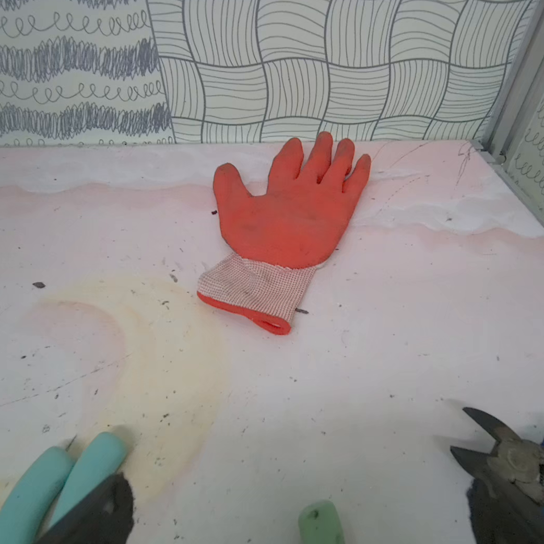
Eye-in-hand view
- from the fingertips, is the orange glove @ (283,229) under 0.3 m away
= Yep
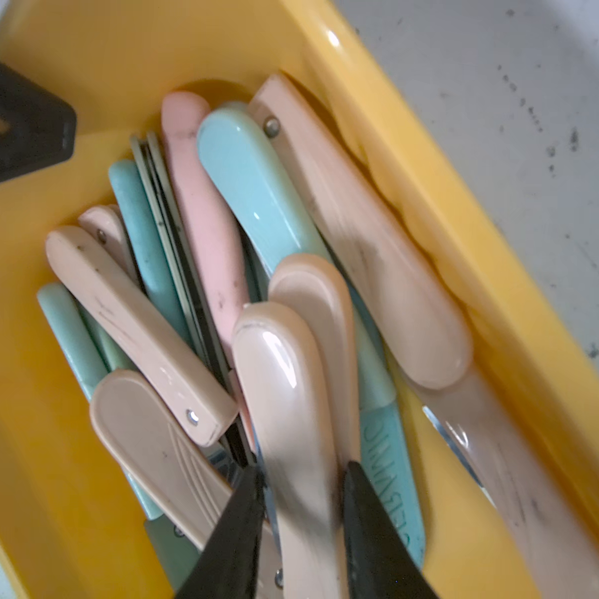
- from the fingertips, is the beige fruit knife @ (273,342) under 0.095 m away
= Yep
